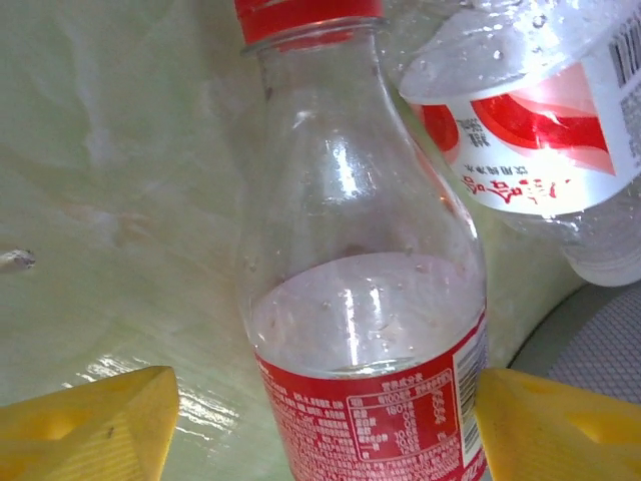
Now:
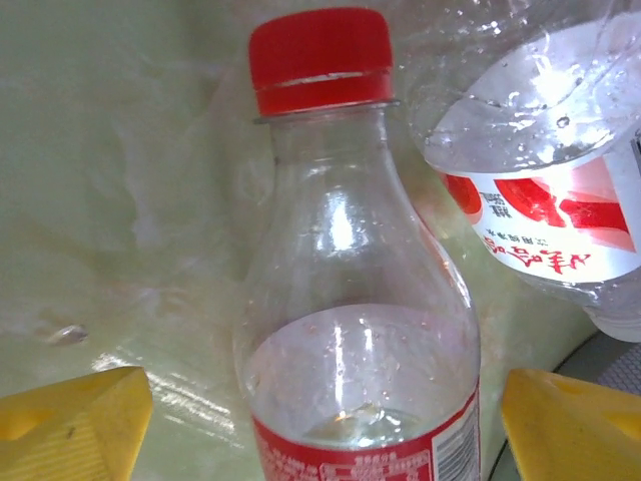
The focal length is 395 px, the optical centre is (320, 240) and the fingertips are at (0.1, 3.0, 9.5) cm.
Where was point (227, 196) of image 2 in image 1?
[193, 114]
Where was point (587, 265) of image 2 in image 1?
[566, 192]
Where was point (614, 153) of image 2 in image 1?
[592, 58]
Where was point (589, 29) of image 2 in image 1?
out of view
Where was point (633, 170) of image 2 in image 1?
[612, 79]
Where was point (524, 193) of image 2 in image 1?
[501, 113]
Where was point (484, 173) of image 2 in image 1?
[460, 95]
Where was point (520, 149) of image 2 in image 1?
[496, 58]
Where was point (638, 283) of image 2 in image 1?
[617, 214]
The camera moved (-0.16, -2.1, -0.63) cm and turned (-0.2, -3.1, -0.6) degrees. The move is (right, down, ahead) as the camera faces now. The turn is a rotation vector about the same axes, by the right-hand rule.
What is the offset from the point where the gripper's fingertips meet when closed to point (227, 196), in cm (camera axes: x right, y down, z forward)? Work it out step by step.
Match in image 1: (193, 114)
Lens distortion: small
Without the rotation = (193, 114) rotated by (0.2, 3.1, 0.6) degrees = (217, 113)
Shift in y = 113 - 196 = -83 px
Pixels from centre = 113 - 240 = -127 px
Depth = (focal length × move down - pixels from centre × move ahead) / shift = (395 × (-2.1) - (-127) × (-0.63)) / (-83) = (-829.5 - 80.01) / (-83) = -909.51 / (-83) = 11.0 cm
Right of the camera = (x - centre x) × depth / focal length = (227 - 320) × 11.0 / 395 = -2.6 cm
Down from the camera = (y - centre y) × depth / focal length = (196 - 240) × 11.0 / 395 = -1.2 cm
Offset = (right, down, depth) - fingertips = (-2.6, -1.2, 11.0) - (0.1, 3.0, 9.5) = (-2.7, -4.2, 1.5) cm
Between the fingers? no
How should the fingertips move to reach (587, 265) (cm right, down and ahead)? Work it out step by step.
Match in image 1: (566, 192)
Lens distortion: small
Without the rotation = (566, 192) rotated by (0.2, 3.1, 0.6) degrees = (597, 192)
Shift in y = 192 - 265 = -73 px
Pixels from centre = 192 - 240 = -48 px
Depth = (focal length × move down - pixels from centre × move ahead) / shift = (395 × (-2.1) - (-48) × (-0.63)) / (-73) = (-829.5 - 30.24) / (-73) = -859.74 / (-73) = 11.8 cm
Right of the camera = (x - centre x) × depth / focal length = (587 - 320) × 11.8 / 395 = 8.0 cm
Down from the camera = (y - centre y) × depth / focal length = (265 - 240) × 11.8 / 395 = 0.7 cm
Offset = (right, down, depth) - fingertips = (8.0, 0.7, 11.8) - (0.1, 3.0, 9.5) = (7.9, -2.3, 2.3) cm
Between the fingers? no
